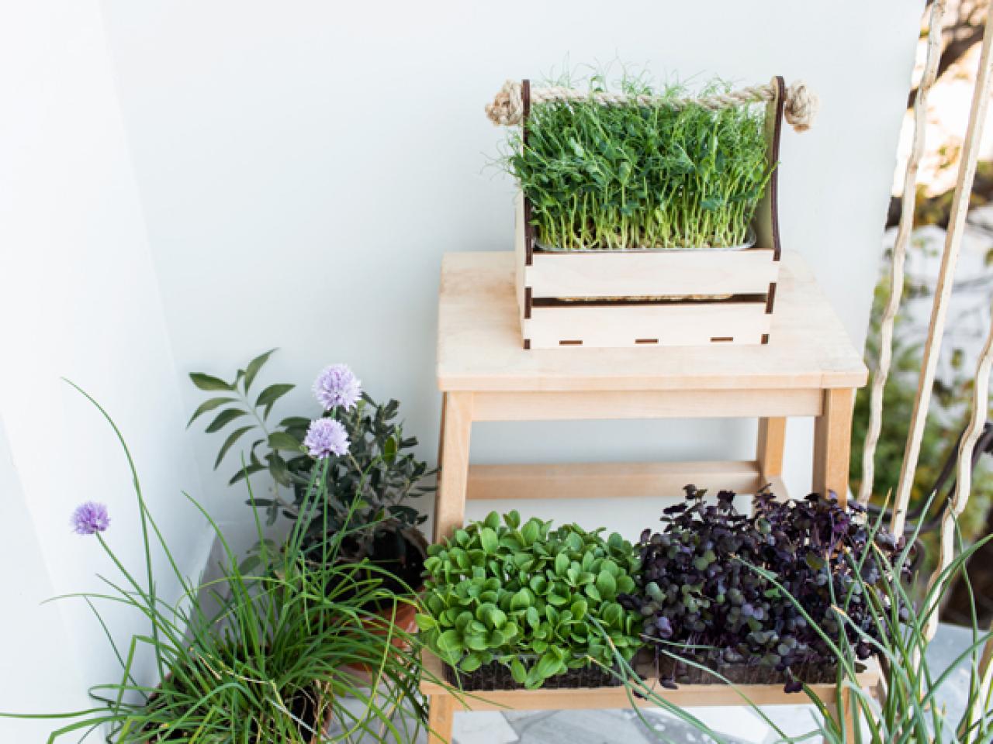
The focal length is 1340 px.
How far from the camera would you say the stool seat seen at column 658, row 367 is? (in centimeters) Depth: 113.4 cm.
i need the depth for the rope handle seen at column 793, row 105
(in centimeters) Roughly 111.3 cm.
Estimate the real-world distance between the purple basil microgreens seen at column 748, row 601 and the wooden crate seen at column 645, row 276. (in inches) I get 11.3 in.
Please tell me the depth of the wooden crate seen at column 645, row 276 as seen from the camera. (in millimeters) 1129 mm or so.
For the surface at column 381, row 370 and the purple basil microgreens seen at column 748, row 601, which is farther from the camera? The surface at column 381, row 370 is further away.
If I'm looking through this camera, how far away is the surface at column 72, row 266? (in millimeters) It's roughly 1163 mm from the lens.
